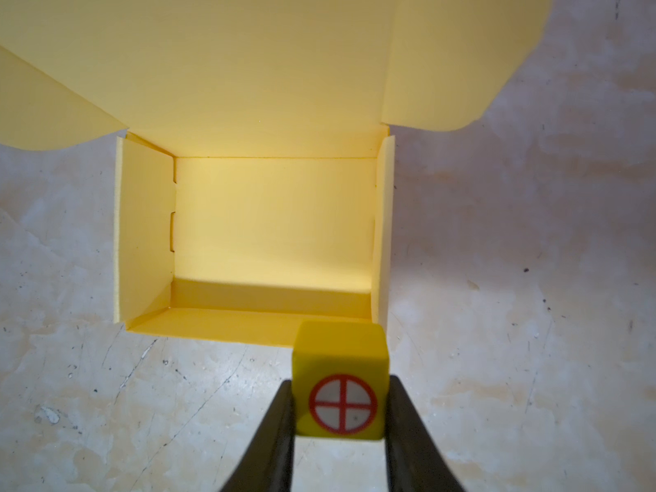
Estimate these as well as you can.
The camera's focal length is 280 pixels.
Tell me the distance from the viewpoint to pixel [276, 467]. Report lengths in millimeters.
I'd estimate 69 mm.
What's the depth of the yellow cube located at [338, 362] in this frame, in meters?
Estimated at 0.083 m.
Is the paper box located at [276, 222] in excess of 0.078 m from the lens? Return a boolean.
true
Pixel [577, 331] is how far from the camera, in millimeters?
The depth is 170 mm.
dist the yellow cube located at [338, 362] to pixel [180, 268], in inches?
Looks like 6.2 in.
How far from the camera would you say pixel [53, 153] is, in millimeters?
Roughly 208 mm.
